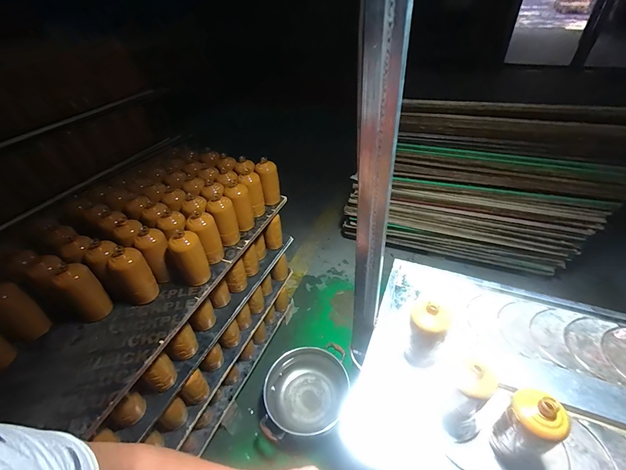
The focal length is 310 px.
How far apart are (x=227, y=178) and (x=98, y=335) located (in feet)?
1.95

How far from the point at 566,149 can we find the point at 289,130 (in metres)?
1.18

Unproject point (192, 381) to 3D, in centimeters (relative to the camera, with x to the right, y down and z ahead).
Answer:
(-38.2, 46.5, 97.0)

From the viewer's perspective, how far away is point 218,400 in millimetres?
1214

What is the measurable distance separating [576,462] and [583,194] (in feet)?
3.97

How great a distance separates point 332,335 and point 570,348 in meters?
0.99

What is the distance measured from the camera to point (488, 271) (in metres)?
1.81

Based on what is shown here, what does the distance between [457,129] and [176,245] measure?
4.161 feet

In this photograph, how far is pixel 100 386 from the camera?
699mm

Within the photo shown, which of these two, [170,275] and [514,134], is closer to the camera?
[170,275]

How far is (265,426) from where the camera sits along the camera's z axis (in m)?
1.09

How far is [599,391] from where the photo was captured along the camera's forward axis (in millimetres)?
653

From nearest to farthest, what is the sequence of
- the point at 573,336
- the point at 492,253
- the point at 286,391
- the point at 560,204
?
the point at 573,336 < the point at 286,391 < the point at 560,204 < the point at 492,253

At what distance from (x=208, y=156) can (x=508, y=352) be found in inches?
46.24

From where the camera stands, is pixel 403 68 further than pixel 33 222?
No

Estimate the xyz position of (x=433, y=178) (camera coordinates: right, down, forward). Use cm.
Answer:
(61.3, -28.9, 155.8)

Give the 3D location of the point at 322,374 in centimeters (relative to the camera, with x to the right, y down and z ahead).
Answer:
(4.1, 59.8, 131.2)

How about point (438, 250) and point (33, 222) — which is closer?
point (33, 222)

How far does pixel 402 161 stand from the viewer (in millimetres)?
1530

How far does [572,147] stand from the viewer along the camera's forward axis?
1274 millimetres

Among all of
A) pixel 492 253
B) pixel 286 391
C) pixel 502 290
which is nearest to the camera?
pixel 502 290

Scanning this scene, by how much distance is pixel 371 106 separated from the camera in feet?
1.52

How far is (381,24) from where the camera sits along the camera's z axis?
40.0cm
